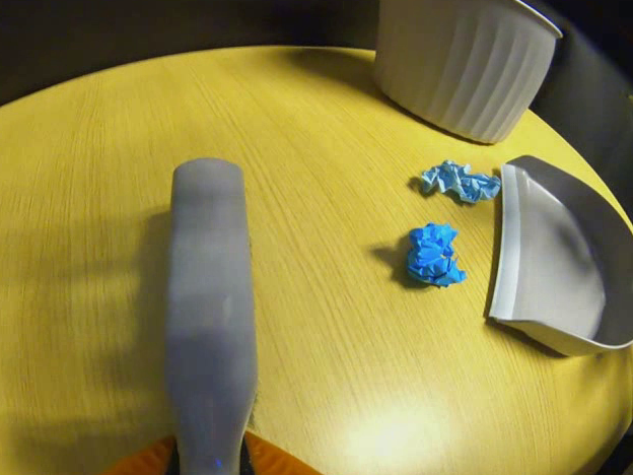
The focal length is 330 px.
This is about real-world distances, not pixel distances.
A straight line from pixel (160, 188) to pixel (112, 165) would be 5.6 centimeters long.
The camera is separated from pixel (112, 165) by 21.8 centimeters.
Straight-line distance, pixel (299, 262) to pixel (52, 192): 20.2 centimeters.
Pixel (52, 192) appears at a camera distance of 19.3 centimeters.
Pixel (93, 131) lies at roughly 24.1 centimeters from the camera.
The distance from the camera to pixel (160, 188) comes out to 21.2 centimeters.
